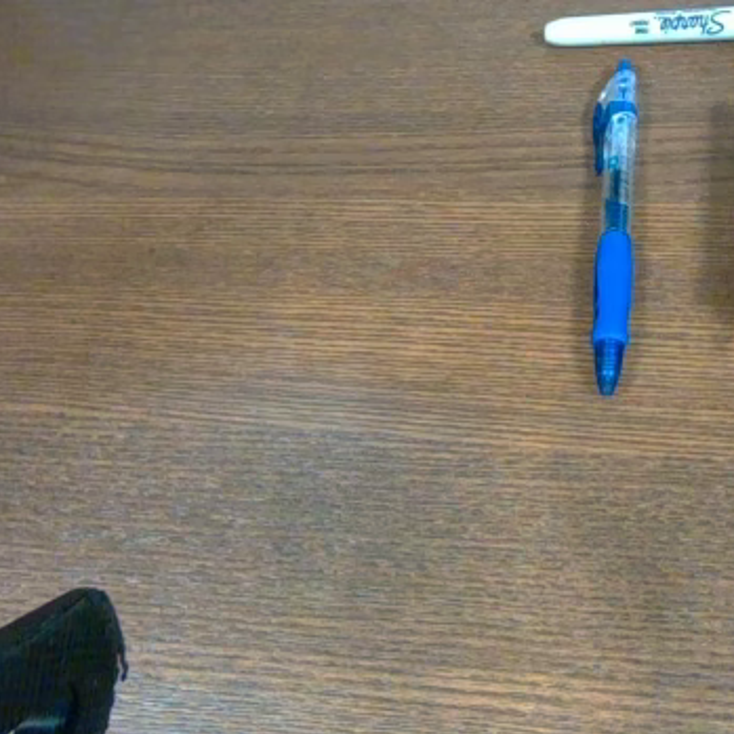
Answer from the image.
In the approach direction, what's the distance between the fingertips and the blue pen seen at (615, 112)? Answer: 19.8cm
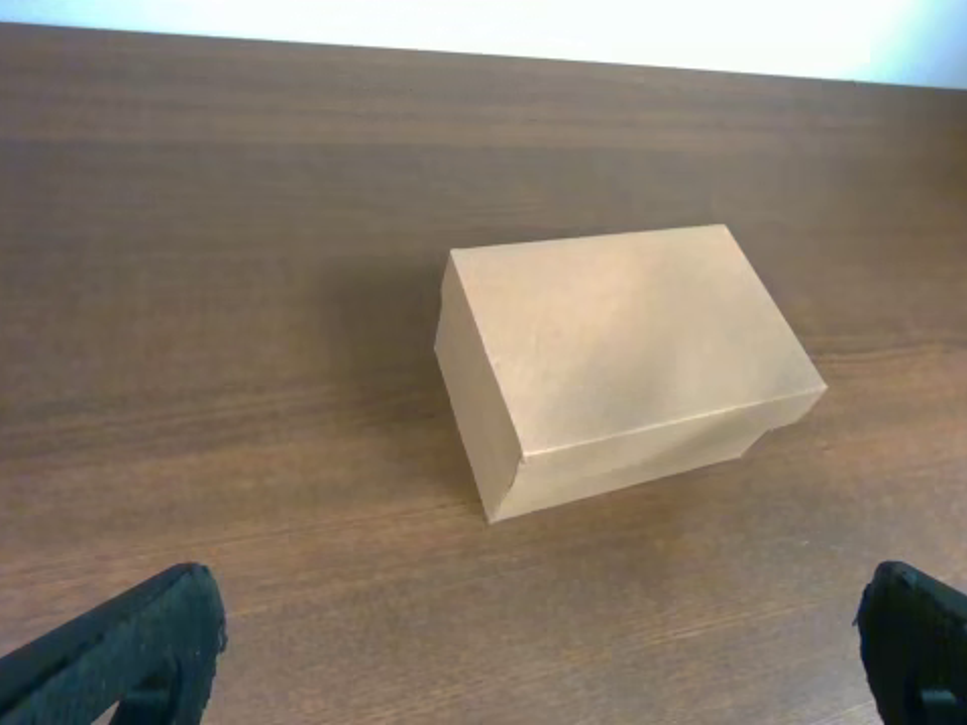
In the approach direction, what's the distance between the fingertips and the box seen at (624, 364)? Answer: 25.4cm
